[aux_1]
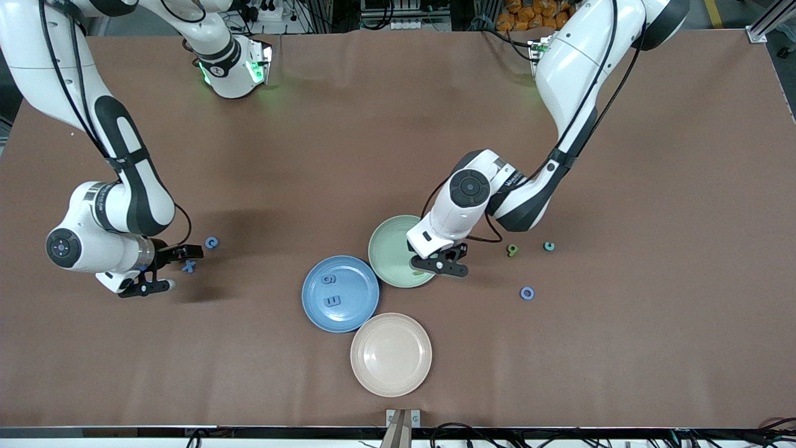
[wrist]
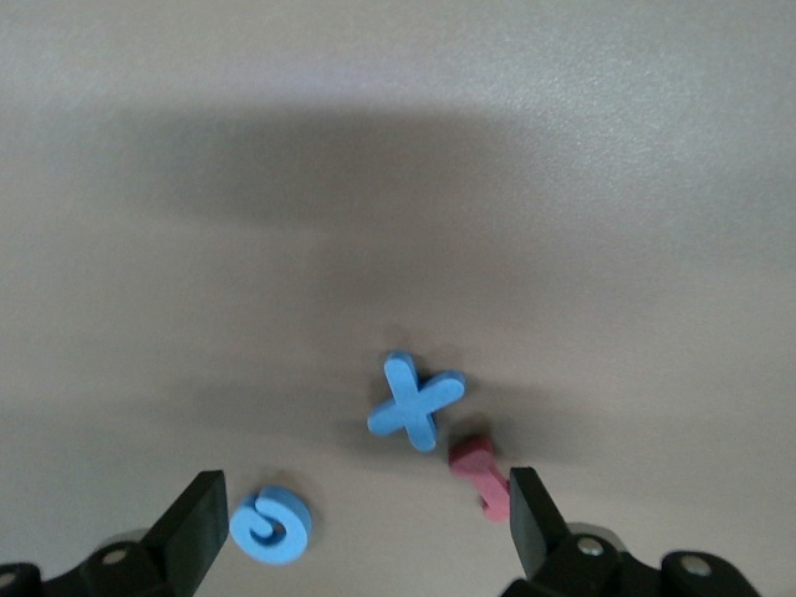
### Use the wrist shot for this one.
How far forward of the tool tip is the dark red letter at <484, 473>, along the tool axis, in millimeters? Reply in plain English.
The forward offset of the dark red letter at <484, 473> from the gripper's fingertips along the gripper's axis is 10 mm.

